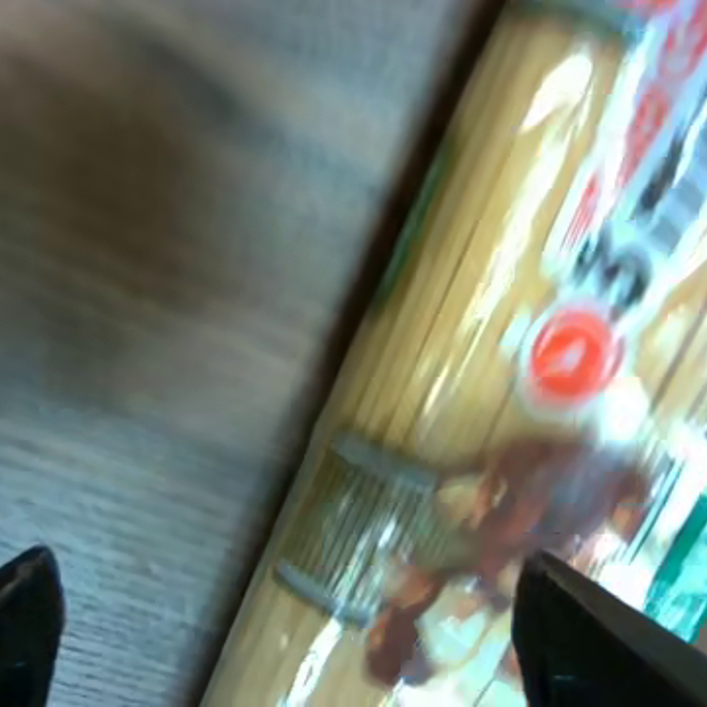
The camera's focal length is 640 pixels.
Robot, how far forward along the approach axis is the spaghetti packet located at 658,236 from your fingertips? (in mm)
41 mm
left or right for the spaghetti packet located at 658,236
right
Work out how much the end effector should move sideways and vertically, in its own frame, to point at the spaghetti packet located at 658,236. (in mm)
68 mm right, 42 mm up
